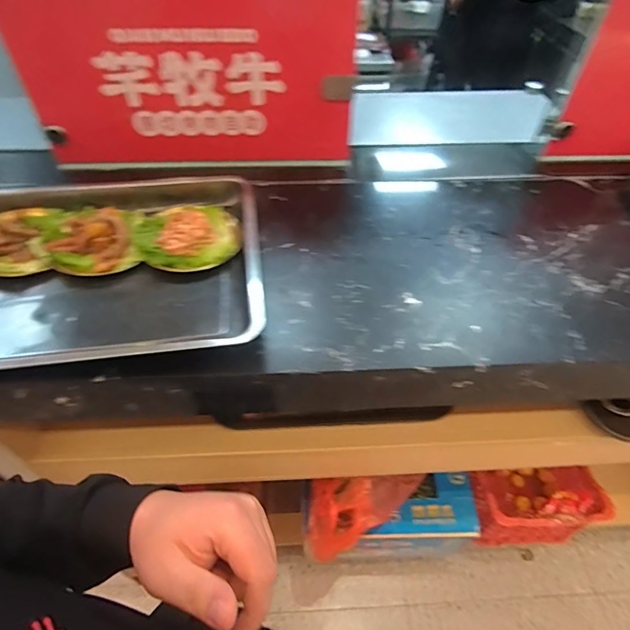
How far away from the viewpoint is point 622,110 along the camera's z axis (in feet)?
2.882

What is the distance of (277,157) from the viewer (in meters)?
0.912

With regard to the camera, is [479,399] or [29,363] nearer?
[29,363]

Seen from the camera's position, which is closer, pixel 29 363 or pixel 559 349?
pixel 29 363

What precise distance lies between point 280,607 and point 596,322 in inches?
51.08

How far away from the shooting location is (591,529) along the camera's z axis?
5.106 feet

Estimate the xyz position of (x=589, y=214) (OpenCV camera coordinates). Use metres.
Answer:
(0.626, -0.228, 0.969)

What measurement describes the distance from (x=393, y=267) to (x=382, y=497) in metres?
0.624

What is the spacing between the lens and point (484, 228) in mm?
781

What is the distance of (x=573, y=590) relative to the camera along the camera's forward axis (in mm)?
1420

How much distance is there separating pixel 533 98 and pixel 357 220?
0.819 metres

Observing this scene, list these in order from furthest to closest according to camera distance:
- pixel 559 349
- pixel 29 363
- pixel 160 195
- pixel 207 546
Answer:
pixel 160 195 → pixel 559 349 → pixel 29 363 → pixel 207 546

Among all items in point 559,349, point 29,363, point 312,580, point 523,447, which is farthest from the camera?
point 312,580

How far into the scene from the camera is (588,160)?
0.924 m

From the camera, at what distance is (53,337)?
60.8cm

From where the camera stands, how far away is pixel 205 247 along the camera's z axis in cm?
70.5

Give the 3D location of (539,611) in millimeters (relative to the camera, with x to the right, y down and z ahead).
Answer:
(721, 955, 1369)

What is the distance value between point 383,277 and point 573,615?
1.425 m

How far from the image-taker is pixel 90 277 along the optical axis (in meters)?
0.670

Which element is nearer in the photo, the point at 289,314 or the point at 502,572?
the point at 289,314

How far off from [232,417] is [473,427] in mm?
499

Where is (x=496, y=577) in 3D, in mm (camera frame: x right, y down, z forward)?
(612, 887, 1436)

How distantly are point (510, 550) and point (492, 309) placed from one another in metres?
1.272
